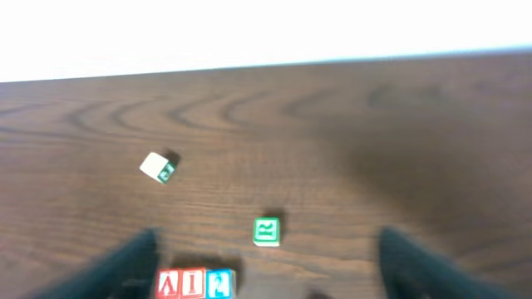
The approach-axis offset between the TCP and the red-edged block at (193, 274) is 0.15 m.
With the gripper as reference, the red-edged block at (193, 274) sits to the left.
